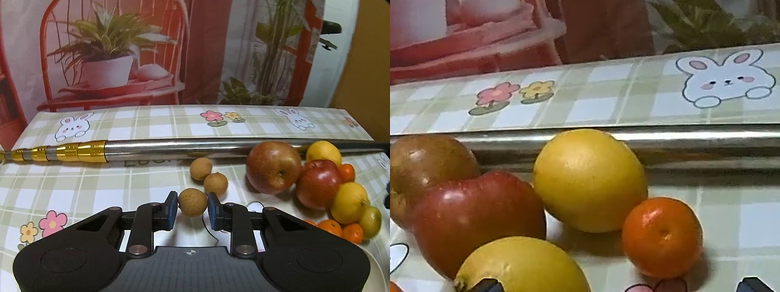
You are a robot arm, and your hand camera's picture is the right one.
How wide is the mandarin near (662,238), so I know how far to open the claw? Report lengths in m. 0.038 metres
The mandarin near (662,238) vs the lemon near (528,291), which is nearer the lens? the lemon
